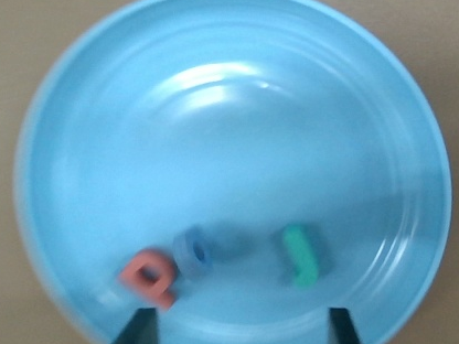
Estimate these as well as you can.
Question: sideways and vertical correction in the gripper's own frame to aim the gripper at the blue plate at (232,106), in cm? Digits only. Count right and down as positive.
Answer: (-0.7, -8.7)

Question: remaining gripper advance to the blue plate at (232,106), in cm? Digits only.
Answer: 4.6

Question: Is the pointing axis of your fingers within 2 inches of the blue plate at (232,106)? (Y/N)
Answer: N

